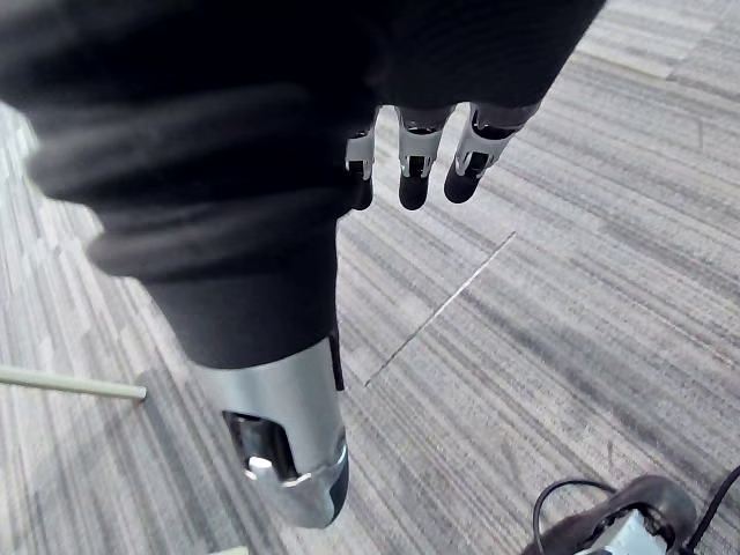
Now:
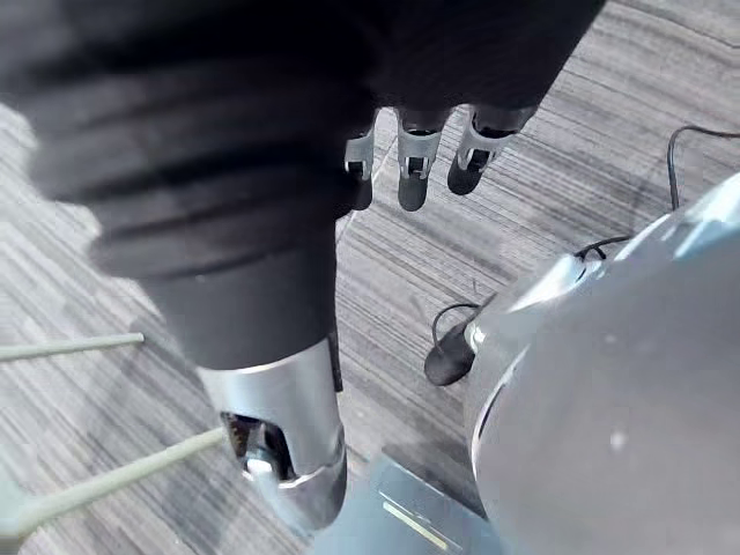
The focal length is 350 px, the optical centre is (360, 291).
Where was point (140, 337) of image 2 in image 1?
[142, 392]
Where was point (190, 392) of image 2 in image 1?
[165, 486]
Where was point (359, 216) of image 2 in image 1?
[444, 312]
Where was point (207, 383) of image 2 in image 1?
on the gripper
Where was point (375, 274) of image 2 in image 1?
[453, 393]
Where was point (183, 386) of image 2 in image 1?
[160, 474]
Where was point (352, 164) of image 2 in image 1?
on the gripper
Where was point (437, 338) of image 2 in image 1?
[540, 527]
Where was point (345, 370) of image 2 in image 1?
[378, 528]
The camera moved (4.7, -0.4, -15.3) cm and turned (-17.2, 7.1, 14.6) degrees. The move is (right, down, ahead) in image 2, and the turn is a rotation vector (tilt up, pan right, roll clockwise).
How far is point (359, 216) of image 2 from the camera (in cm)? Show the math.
Match in image 1: (444, 312)
Lens distortion: small
Without the rotation = (444, 312) rotated by (17.2, -7.1, -14.6) degrees = (391, 190)
Shift in x = 391 - 359 = 32 px
Pixels from centre = 391 - 360 = 31 px
Depth = (focal length * move right - pixels from centre * move ahead) / shift = (350 * 4.7 - 31 * (-15.3)) / 32 = (1645 - (-474.3)) / 32 = 2119.3 / 32 = 66.2 cm
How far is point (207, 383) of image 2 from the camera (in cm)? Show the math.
Match in image 1: it moves with the camera, so can't triangulate
Estimated depth: about 5.8 cm
